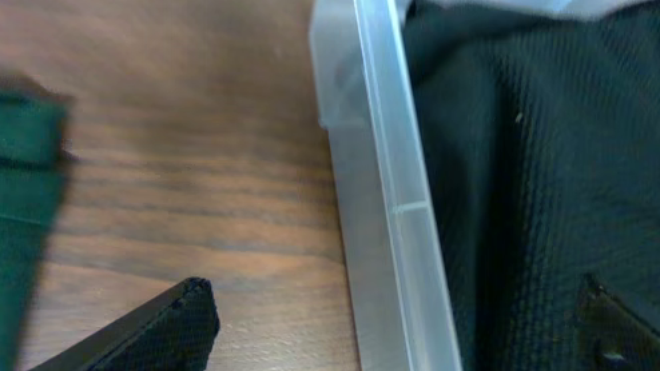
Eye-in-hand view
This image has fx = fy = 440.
Prompt: Please report the left/right offset of the green garment @ (x=3, y=183) from the gripper. Give it in inches. Tell me briefly.
Response: Probably 5.5 inches to the left.

Prompt: How far to the left or right of where the gripper is pointing is the black garment @ (x=596, y=144)? Give it in inches. Tell me briefly.
Response: 3.3 inches to the right, approximately.

Prompt: From the tips of the fingers, how far forward along the approach axis is the green garment @ (x=3, y=183)? Give it in inches. Tell me briefly.
Response: Approx. 2.5 inches.

Prompt: Estimate depth: the black garment @ (x=596, y=144). Give it in inches. Answer in a sentence.
Response: I'd say 6.6 inches.

